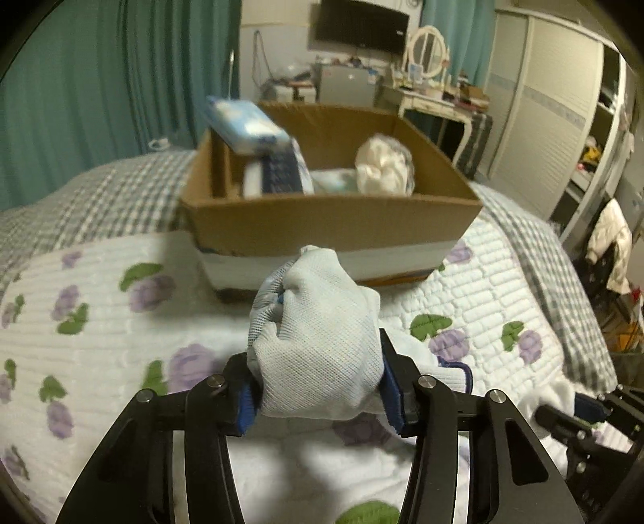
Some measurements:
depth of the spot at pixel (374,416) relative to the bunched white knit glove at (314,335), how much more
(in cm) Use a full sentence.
The camera's distance to the spot at pixel (374,416) is greater than its distance to the bunched white knit glove at (314,335) by 6.4cm.
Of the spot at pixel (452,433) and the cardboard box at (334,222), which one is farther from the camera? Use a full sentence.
Measured from the camera, the farther of the cardboard box at (334,222) and the spot at pixel (452,433) is the cardboard box at (334,222).
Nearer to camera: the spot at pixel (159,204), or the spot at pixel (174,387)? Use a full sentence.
For the spot at pixel (159,204) versus the spot at pixel (174,387), closer to the camera is the spot at pixel (174,387).
